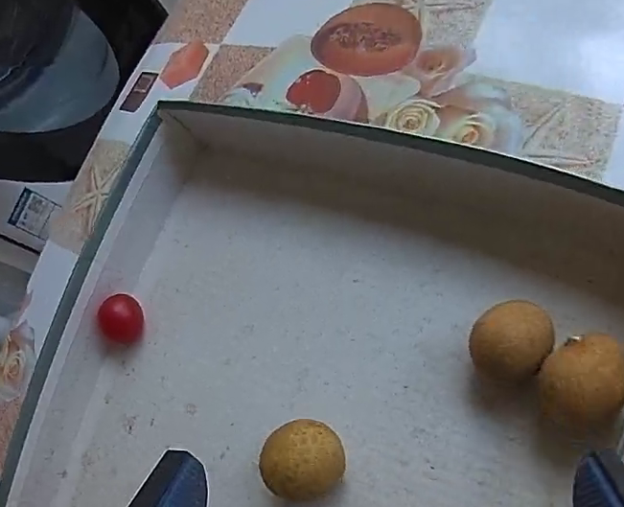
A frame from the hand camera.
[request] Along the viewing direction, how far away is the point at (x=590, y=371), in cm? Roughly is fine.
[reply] Approximately 14cm
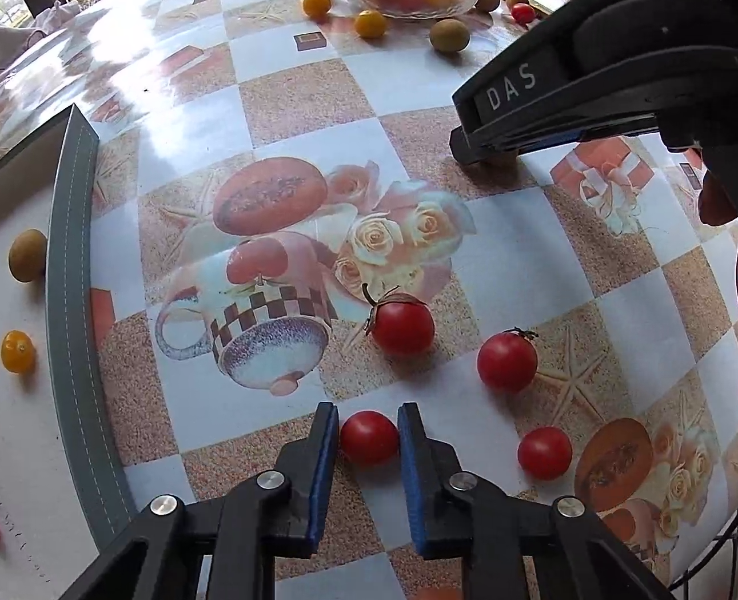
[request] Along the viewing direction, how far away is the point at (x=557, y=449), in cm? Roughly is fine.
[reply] Approximately 11cm
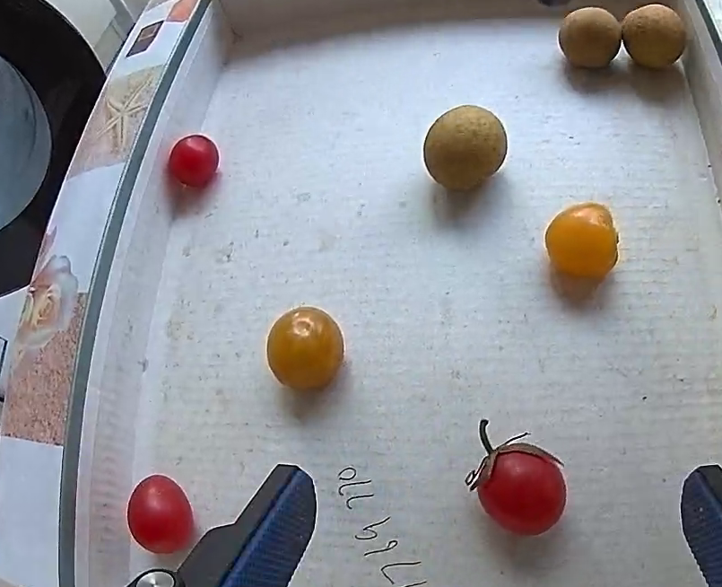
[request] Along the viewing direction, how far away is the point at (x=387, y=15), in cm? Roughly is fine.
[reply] Approximately 23cm
